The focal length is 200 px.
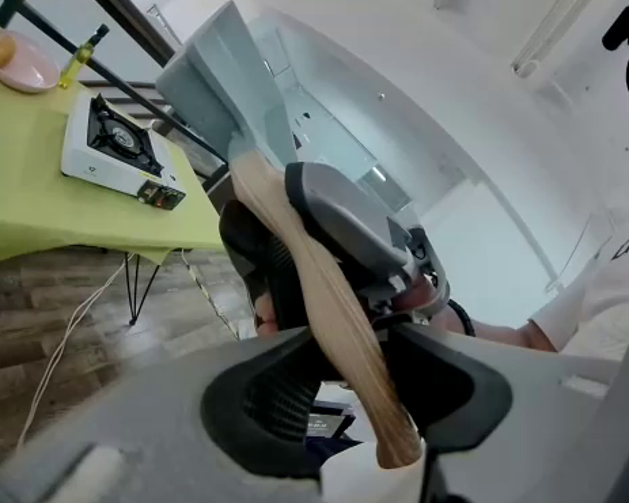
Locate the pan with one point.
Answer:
[231, 74]

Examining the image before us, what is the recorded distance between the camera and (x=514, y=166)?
3.297 feet

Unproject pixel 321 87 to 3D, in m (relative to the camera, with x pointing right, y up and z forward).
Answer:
(0.019, 3.209, 3.305)

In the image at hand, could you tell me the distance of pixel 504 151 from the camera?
40.26 inches

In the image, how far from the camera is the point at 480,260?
1.118m

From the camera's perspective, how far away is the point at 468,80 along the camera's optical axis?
1.073 m

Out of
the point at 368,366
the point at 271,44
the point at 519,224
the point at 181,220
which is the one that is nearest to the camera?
the point at 368,366

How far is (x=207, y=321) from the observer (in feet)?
4.534

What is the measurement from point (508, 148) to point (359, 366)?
1900mm

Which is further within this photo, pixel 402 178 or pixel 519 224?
pixel 402 178

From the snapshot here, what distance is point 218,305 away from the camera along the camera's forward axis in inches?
62.62

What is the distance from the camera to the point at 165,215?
0.545 meters

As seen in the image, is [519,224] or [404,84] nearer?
[519,224]

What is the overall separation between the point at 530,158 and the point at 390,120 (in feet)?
8.296

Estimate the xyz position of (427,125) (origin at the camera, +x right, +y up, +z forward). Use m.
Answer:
(0.916, 1.047, 1.338)

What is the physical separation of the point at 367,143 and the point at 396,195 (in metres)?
1.085

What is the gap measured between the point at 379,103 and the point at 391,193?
5.309 feet

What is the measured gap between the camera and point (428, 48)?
3.800ft

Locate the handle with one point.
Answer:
[328,306]
